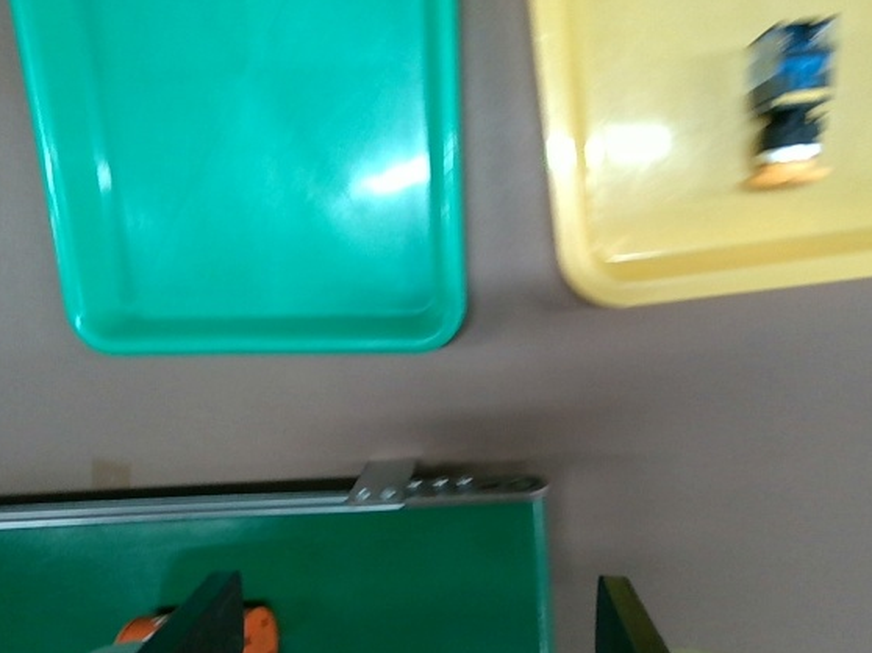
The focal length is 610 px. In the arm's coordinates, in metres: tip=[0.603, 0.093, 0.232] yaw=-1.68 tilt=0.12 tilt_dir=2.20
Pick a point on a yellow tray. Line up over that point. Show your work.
Yellow tray: pixel (647, 227)
Going straight down, the gripper lands at: (478, 391)
Error right in the image ≈ 0.103 m
Error up in the image ≈ 0.103 m
Image right, in the arm's axes = (cos(yaw), sin(yaw)) = (cos(-1.68), sin(-1.68)) = (-0.109, -0.994)
Image up, in the arm's axes = (-sin(yaw), cos(yaw)) = (0.994, -0.109)
Move = error right · image right + error up · image up = 0.103 · (-0.109, -0.994) + 0.103 · (0.994, -0.109) = (0.091, -0.114) m
New position = tip + move = (0.603, 0.093) + (0.091, -0.114) = (0.694, -0.021) m
Length of the move = √(0.091² + (-0.114)²) = 0.146 m
Lined up before the move (within 0.02 m)? 0.146 ≥ 0.02, so no
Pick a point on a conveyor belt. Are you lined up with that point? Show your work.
Conveyor belt: pixel (400, 617)
Going straight down, the gripper lands at: (478, 391)
Error right in the image ≈ -0.043 m
Error up in the image ≈ -0.124 m
Image right, in the arm's axes = (cos(yaw), sin(yaw)) = (cos(-1.68), sin(-1.68)) = (-0.109, -0.994)
Image up, in the arm's axes = (-sin(yaw), cos(yaw)) = (0.994, -0.109)
Move = error right · image right + error up · image up = -0.043 · (-0.109, -0.994) + (-0.124) · (0.994, -0.109) = (-0.119, 0.056) m
New position = tip + move = (0.603, 0.093) + (-0.119, 0.056) = (0.484, 0.149) m
Length of the move = √((-0.119)² + 0.056²) = 0.132 m
Lined up (within 0.02 m)? 0.132 ≥ 0.02, so no
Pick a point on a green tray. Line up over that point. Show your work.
Green tray: pixel (241, 166)
Going straight down, the gripper lands at: (478, 391)
Error right in the image ≈ -0.145 m
Error up in the image ≈ 0.143 m
Image right, in the arm's axes = (cos(yaw), sin(yaw)) = (cos(-1.68), sin(-1.68)) = (-0.109, -0.994)
Image up, in the arm's axes = (-sin(yaw), cos(yaw)) = (0.994, -0.109)
Move = error right · image right + error up · image up = -0.145 · (-0.109, -0.994) + 0.143 · (0.994, -0.109) = (0.158, 0.129) m
New position = tip + move = (0.603, 0.093) + (0.158, 0.129) = (0.761, 0.222) m
Length of the move = √(0.158² + 0.129²) = 0.204 m
Lined up before the move (within 0.02 m)? 0.204 ≥ 0.02, so no
